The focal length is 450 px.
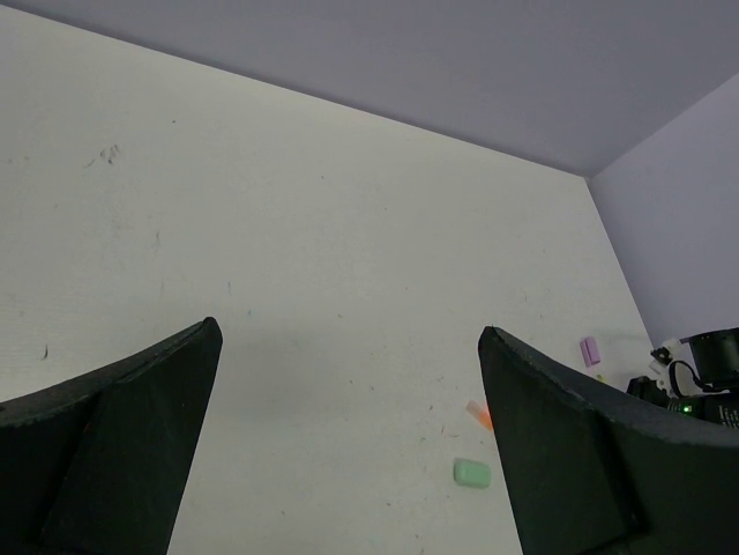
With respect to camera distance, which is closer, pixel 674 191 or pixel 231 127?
pixel 231 127

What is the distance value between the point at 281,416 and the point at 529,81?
0.61 metres

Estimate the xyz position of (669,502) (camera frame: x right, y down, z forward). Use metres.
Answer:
(0.039, 0.029, 0.058)

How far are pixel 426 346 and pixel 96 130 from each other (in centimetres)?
43.9

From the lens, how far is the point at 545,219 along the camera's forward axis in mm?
799

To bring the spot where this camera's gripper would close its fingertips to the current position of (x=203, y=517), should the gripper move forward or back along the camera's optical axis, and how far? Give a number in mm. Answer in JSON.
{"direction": "forward", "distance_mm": 223}

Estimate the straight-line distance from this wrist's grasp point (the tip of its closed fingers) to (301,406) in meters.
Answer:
0.33

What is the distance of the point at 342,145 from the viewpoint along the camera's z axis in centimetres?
63.5

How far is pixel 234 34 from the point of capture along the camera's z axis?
0.55 metres

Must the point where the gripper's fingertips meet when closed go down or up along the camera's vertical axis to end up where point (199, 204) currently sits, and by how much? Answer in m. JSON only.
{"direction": "up", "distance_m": 0.101}

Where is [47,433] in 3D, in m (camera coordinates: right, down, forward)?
(-0.051, 0.024, 0.072)

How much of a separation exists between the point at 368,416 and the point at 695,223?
695 mm

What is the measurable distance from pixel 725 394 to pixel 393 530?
1.260 feet

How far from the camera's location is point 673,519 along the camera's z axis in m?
0.06

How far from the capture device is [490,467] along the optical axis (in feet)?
1.72

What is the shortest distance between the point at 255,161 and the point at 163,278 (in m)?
0.19

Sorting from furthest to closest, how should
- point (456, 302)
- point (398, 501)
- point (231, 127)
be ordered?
point (456, 302) > point (231, 127) > point (398, 501)

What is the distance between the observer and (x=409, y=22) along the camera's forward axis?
0.57 meters

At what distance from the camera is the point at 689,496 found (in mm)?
55

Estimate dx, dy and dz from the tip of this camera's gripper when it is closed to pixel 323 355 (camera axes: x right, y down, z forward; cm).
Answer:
(-4.1, 6.3, 33.7)

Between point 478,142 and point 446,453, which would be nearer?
point 446,453

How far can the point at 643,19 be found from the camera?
621mm

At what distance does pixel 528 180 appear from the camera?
82.6cm

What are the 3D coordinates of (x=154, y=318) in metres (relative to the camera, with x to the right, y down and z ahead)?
(-0.200, 0.036, 0.420)

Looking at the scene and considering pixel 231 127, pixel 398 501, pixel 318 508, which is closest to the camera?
pixel 318 508

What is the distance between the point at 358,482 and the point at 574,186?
2.401 ft

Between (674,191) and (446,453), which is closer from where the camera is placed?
(446,453)
